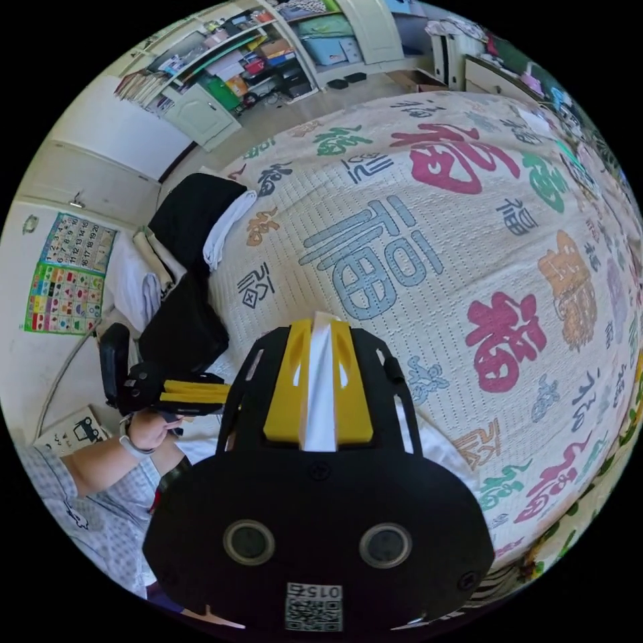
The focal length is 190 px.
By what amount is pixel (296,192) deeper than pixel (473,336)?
7.0 centimeters

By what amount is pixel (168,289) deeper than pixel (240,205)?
4.3 centimeters

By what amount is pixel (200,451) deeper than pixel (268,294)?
6.5 centimeters

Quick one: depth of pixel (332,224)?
24.6 centimeters

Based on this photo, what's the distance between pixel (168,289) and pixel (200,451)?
38.4 centimeters

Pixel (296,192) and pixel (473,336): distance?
33.4 centimeters

